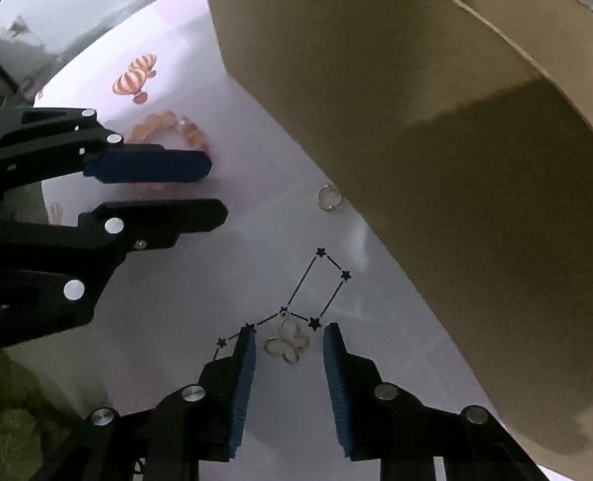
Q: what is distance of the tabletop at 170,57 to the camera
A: 18.0cm
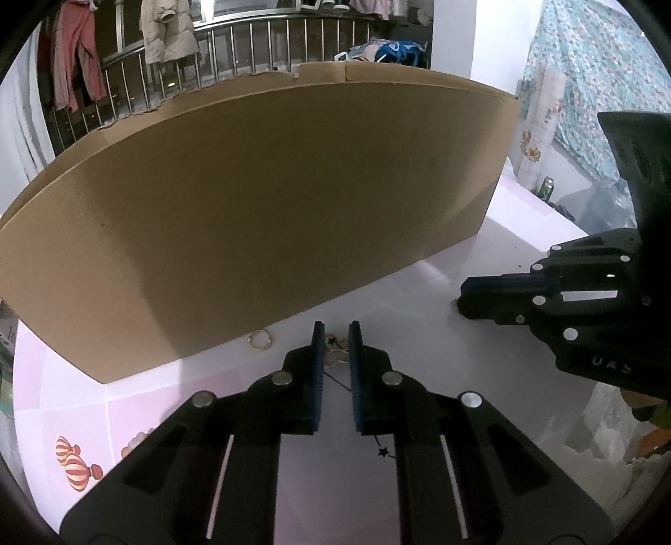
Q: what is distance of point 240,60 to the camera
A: 145.4cm
